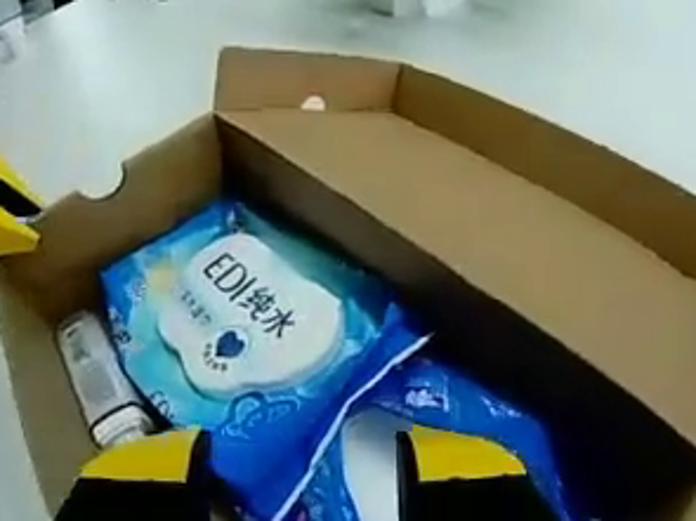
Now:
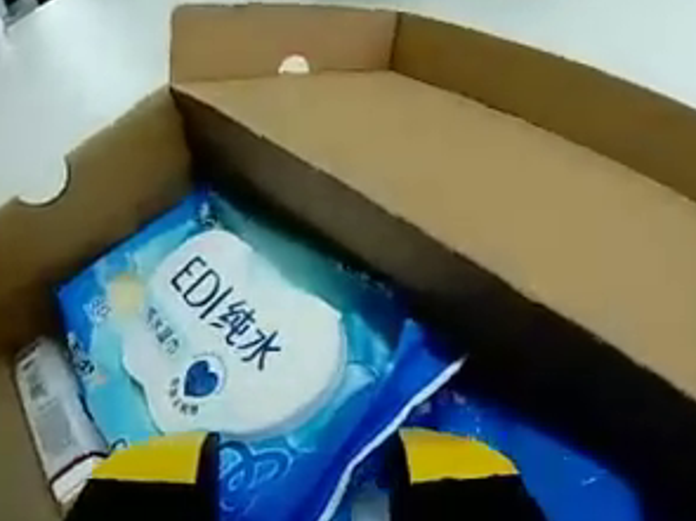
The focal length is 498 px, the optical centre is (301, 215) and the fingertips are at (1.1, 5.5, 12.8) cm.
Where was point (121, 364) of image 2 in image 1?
[157, 334]
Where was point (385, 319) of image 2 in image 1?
[374, 303]
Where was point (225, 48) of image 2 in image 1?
[259, 85]
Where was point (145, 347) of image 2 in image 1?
[179, 321]
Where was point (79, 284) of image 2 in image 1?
[119, 269]
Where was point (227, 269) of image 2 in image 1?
[252, 264]
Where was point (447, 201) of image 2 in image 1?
[431, 221]
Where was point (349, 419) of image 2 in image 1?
[343, 375]
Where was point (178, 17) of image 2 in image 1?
[224, 57]
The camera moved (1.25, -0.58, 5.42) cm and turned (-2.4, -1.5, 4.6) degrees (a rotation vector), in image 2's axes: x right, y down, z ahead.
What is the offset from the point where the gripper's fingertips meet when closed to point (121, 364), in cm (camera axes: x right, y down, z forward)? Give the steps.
Match in image 1: (157, 334)
Lens distortion: too large to triangulate
Depth by eye ≈ 19.5 cm
Right of the camera ≈ -7.6 cm
Down from the camera ≈ 6.3 cm
From the fingertips = (right, down, depth) − fingertips = (-7.6, 6.3, 19.5) − (1.1, 5.5, 12.8) = (-8.7, 0.8, 6.7) cm
Would the fingertips close on that exact spot? no
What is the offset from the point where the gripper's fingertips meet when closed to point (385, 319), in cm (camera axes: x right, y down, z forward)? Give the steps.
Match in image 1: (374, 303)
Lens distortion: small
With the camera's turn undone = (374, 303) rotated by (2.4, 1.5, -4.6) degrees = (393, 275)
Disparity in y = 275 − 319 = -44 px
Pixels from centre = 275 − 215 = 60 px
Depth = (focal length × move down − pixels from centre × move ahead) ÷ disparity = (498 × (-0.58) − 60 × 5.42) ÷ (-44) = (-288.84 − 325.2) ÷ (-44) = -614.04 ÷ (-44) = 14.0 cm
Right of the camera = (x − centre x) × depth ÷ focal length = (385 − 301) × 14.0 ÷ 498 = 2.4 cm
Down from the camera = (y − centre y) × depth ÷ focal length = (319 − 215) × 14.0 ÷ 498 = 2.9 cm
From the fingertips = (right, down, depth) − fingertips = (2.4, 2.9, 14.0) − (1.1, 5.5, 12.8) = (1.3, -2.6, 1.2) cm
Would the fingertips close on that exact spot? no
